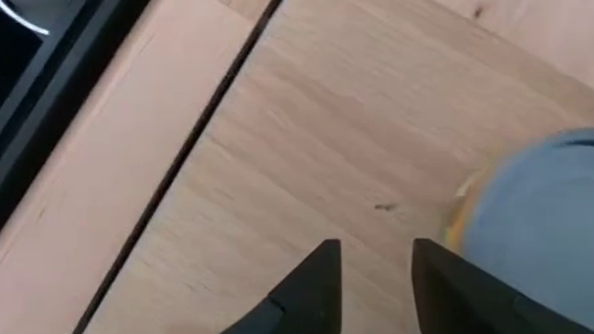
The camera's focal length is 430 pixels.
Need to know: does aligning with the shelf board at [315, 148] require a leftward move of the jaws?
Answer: yes
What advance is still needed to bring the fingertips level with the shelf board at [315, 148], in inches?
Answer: 1.5 in
